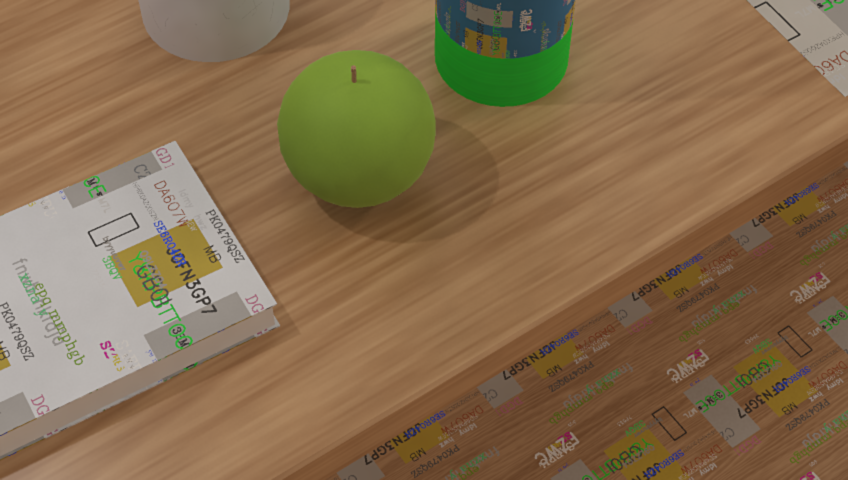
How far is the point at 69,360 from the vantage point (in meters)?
0.723

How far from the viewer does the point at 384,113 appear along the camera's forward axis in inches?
29.42

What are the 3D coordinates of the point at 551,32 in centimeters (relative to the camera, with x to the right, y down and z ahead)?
(6.7, -11.0, 80.3)

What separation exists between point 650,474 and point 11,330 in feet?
2.630

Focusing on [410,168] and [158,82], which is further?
[158,82]

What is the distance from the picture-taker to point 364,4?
0.885 meters

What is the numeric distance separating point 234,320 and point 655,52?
0.970 ft

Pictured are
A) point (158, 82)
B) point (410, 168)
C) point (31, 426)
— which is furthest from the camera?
point (158, 82)

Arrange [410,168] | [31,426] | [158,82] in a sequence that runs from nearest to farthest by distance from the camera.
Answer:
1. [31,426]
2. [410,168]
3. [158,82]

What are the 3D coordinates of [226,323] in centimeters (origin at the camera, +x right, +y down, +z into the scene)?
(-9.5, 4.0, 73.5)

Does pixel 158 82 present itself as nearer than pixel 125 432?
No

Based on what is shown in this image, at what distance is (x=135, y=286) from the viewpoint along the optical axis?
74.7 cm

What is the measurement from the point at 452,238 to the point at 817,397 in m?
0.765

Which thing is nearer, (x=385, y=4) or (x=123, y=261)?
(x=123, y=261)

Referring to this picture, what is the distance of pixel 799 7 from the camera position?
88.4cm

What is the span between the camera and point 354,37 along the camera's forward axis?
870mm

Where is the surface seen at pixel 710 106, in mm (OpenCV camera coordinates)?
(159, -74, 841)

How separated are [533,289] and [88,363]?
22.3 cm

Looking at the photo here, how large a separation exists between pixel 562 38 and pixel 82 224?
27.1cm

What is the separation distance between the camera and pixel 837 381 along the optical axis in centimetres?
145.8

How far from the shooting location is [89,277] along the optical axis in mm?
750

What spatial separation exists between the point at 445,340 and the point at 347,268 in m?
0.066

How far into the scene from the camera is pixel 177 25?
32.99 inches
